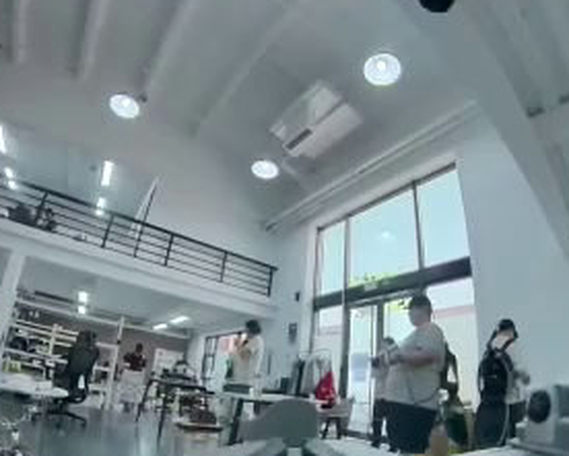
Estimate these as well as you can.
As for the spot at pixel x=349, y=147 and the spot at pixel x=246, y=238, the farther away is the spot at pixel x=246, y=238.
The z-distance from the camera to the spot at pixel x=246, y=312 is 6.26 m.
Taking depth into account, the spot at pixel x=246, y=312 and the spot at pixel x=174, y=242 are 2.07 m apart.
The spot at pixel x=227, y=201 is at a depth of 7.14 m.
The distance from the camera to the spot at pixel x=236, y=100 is 5.79 m.
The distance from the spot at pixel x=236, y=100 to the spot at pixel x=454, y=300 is 5.05 m.
